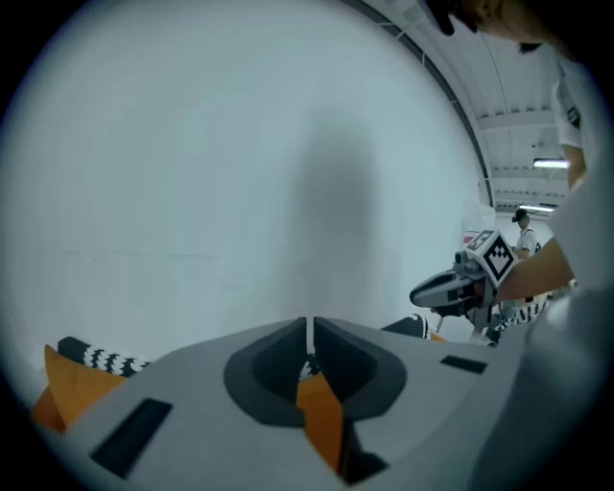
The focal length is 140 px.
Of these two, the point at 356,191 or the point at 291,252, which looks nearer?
the point at 291,252

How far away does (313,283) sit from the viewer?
361mm

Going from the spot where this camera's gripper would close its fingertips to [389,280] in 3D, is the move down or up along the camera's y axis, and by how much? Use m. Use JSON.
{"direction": "down", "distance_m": 0.072}

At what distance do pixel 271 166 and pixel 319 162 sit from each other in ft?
0.388

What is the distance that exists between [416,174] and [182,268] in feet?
2.730

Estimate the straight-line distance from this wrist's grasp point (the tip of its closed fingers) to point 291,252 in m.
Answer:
0.226

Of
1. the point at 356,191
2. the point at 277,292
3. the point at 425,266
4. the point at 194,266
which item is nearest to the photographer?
the point at 194,266

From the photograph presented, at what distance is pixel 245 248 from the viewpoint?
28.8cm

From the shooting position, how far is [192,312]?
258 mm

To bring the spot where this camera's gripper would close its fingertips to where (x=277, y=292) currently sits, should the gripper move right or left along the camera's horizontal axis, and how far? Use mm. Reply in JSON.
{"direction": "left", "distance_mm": 78}

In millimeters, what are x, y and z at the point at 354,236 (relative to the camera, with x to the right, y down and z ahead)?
(131, -27, 391)

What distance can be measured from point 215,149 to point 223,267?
0.807 feet

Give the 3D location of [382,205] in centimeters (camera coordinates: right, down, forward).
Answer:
(23.7, -12.9, 42.0)

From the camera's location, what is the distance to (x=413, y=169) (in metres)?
0.472

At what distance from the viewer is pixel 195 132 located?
208mm

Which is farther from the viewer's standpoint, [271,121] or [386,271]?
[386,271]

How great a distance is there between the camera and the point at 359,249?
1.327 ft

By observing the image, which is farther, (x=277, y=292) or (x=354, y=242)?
(x=354, y=242)

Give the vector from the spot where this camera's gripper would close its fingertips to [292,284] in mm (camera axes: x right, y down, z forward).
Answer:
(-45, 38, 230)

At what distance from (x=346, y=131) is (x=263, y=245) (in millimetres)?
381

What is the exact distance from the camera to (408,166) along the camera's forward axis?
0.458 meters

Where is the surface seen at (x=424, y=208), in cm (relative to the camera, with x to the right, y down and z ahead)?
(52.1, -16.8, 53.2)

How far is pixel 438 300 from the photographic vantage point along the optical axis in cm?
18.5

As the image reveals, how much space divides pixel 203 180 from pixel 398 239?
0.594 meters

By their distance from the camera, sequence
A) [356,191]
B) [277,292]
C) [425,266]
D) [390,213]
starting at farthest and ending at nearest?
1. [425,266]
2. [390,213]
3. [356,191]
4. [277,292]

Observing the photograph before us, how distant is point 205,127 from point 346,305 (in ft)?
1.908

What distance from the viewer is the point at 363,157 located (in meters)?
0.369
